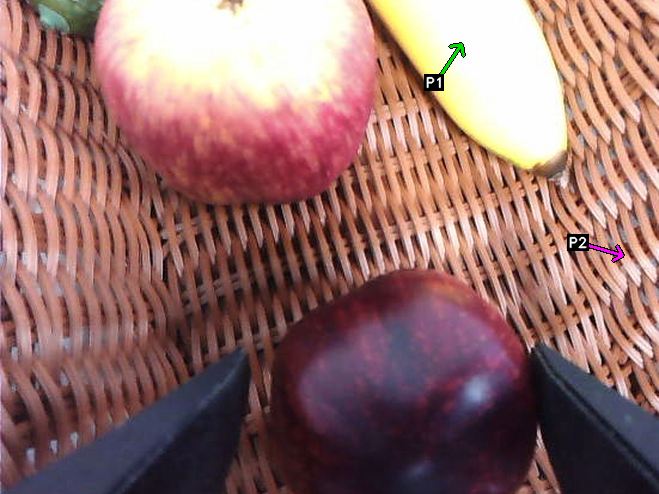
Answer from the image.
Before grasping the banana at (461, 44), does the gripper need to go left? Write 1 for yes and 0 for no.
0
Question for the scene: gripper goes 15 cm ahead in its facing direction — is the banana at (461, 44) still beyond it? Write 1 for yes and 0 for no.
0
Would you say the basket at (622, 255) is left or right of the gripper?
right
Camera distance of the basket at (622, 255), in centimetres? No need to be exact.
roughly 17 cm
